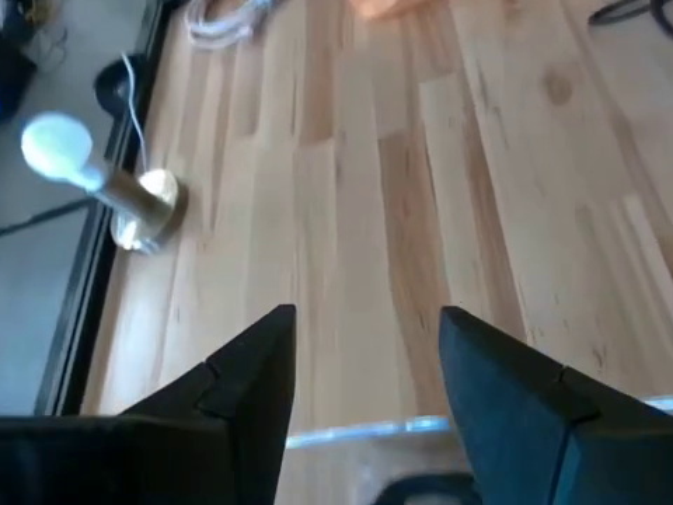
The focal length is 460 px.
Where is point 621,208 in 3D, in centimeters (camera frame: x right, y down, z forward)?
(19.2, -3.0, 30.7)

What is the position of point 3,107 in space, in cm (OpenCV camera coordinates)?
(-218.1, -95.0, 290.9)

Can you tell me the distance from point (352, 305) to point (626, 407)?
0.301 metres

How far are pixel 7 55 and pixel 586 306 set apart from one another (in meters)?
3.796

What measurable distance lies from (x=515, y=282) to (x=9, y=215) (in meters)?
2.896

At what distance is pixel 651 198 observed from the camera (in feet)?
0.992

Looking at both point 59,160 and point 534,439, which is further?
point 59,160

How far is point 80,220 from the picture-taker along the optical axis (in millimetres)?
2149

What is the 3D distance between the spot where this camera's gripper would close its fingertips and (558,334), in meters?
0.227

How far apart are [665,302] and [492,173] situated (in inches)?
5.77

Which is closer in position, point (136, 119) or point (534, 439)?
point (534, 439)

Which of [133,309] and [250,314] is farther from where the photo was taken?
[133,309]

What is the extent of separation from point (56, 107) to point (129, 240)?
2.928 m

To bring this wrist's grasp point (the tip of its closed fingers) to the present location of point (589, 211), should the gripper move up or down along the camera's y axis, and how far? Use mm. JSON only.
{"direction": "up", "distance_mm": 49}

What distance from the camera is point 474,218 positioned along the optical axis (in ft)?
1.146

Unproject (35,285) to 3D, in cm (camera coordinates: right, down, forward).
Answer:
(-140.1, 15.3, 207.0)

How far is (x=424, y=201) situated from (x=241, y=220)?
0.604 feet

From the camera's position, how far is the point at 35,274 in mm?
2111

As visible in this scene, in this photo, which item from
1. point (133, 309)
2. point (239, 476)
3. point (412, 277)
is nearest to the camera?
point (239, 476)

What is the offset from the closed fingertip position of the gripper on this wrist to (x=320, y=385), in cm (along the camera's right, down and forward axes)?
(-2.1, 8.0, 23.3)

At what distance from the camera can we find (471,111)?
394 millimetres

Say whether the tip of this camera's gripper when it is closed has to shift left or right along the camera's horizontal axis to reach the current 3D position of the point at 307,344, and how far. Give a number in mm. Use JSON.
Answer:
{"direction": "left", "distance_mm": 31}

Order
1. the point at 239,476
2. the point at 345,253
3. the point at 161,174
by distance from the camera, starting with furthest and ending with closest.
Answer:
the point at 161,174
the point at 345,253
the point at 239,476

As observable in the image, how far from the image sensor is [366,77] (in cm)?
46.7

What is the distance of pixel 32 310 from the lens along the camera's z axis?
198.8cm

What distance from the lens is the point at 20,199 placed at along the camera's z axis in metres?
2.487

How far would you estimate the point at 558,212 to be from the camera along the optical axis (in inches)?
12.75
